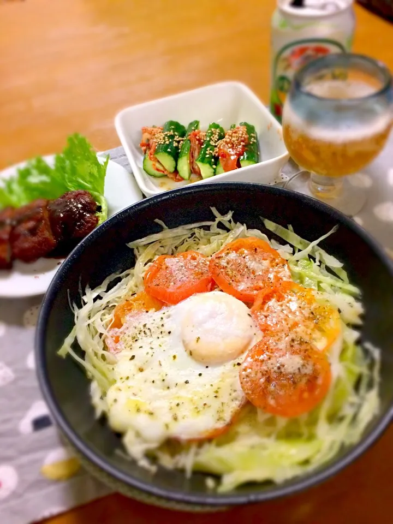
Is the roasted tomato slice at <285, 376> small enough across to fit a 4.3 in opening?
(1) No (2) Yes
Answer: 2
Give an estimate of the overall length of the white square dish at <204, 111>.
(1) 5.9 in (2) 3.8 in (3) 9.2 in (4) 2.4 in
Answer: 1
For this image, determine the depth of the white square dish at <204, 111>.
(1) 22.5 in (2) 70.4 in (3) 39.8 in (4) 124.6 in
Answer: 1
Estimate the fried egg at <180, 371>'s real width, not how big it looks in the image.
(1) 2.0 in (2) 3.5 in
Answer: 2
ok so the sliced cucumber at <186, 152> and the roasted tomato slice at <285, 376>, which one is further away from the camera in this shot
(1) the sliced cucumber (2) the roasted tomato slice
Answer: 1
